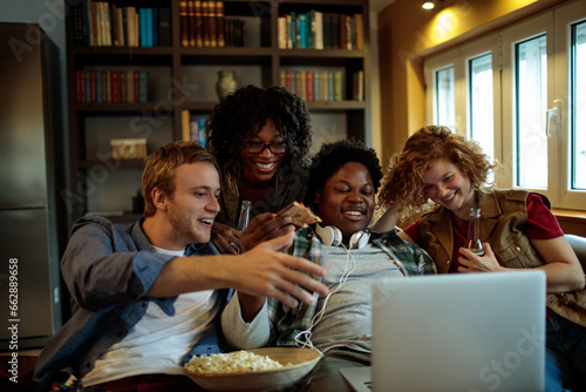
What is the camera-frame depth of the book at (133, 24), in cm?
349.0
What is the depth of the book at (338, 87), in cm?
385.4
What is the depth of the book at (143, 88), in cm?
359.1
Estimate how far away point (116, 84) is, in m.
3.535
